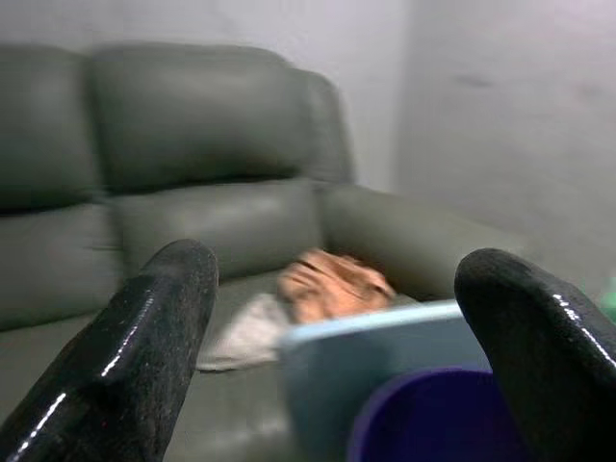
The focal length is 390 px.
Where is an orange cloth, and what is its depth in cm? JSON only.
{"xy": [328, 286], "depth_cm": 85.7}
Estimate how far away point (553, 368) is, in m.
0.066
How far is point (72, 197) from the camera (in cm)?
84.4
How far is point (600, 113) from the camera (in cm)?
89.7
